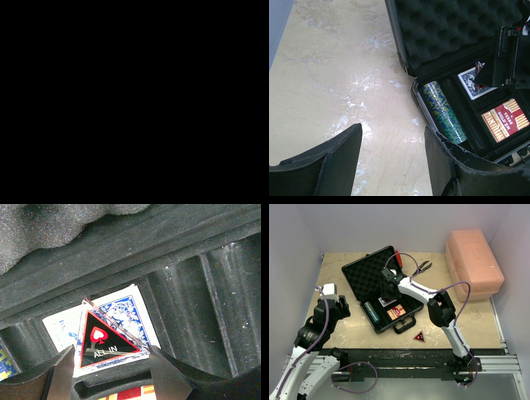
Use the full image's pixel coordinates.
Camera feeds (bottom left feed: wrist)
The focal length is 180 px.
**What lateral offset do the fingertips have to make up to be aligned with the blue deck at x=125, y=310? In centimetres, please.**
Right 1.1 centimetres.

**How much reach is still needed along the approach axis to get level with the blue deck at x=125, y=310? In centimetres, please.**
2.0 centimetres.

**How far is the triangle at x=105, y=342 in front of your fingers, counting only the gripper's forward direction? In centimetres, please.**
0.7 centimetres.

